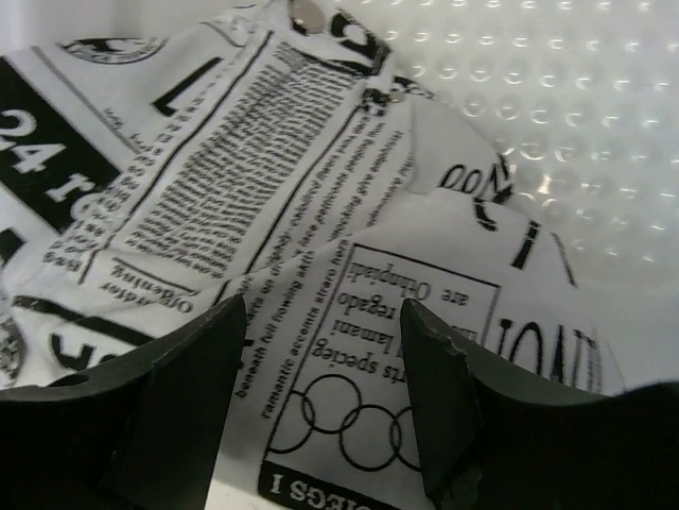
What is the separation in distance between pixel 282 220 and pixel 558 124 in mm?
163

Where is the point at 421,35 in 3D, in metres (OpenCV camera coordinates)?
(0.045, -0.126, 0.234)

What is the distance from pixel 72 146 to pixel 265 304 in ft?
0.31

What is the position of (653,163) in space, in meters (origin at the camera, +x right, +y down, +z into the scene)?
(0.161, -0.050, 0.215)

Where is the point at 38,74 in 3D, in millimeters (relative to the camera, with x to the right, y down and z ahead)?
(-112, -68, 153)

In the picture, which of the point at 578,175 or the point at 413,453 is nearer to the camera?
the point at 413,453

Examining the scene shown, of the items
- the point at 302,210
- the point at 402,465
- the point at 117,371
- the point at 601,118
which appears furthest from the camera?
the point at 601,118

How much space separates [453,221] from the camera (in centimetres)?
16.8

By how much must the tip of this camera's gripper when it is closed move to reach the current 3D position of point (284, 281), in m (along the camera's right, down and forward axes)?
(-0.014, -0.009, 0.002)

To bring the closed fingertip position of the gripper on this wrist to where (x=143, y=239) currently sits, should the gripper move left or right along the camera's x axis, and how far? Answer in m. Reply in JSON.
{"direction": "left", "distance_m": 0.066}

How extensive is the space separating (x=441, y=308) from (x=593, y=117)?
150 mm

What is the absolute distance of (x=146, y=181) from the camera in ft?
0.52

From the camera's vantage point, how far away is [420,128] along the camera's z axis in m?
0.19

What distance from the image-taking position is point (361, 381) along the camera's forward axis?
14.0cm

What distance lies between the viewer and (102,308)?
14.5 cm

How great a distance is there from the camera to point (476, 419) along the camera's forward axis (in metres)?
0.07

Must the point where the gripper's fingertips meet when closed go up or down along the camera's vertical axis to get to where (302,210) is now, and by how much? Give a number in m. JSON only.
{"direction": "up", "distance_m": 0.035}

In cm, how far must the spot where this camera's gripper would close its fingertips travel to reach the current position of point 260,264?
2.8

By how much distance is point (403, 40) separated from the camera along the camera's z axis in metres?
0.24

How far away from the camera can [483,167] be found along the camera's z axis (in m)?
0.19

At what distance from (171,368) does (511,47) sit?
0.23 metres

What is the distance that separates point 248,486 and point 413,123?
0.518 feet

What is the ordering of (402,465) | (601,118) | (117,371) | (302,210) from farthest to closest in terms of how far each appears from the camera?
(601,118) → (302,210) → (402,465) → (117,371)

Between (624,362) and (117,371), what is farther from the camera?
(624,362)

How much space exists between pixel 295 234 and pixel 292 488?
0.283 ft

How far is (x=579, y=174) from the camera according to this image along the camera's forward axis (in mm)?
227

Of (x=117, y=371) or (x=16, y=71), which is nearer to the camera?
(x=117, y=371)
